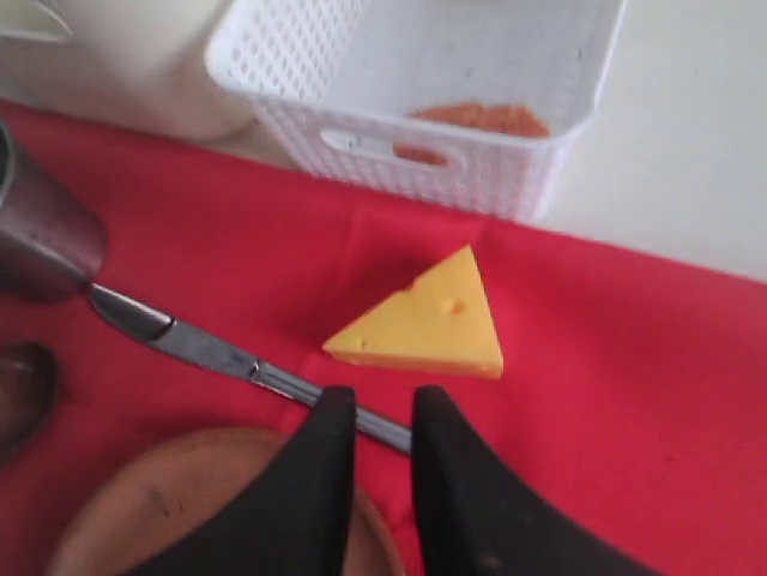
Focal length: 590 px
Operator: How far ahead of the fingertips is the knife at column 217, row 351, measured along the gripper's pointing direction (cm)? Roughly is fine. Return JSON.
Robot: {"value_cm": 14}
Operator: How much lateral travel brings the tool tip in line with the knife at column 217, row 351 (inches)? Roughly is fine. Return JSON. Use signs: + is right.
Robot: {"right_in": -3}
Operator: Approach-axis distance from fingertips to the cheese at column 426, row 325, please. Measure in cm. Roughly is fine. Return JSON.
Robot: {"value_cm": 10}
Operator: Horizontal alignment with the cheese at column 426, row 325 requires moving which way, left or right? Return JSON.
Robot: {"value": "right"}
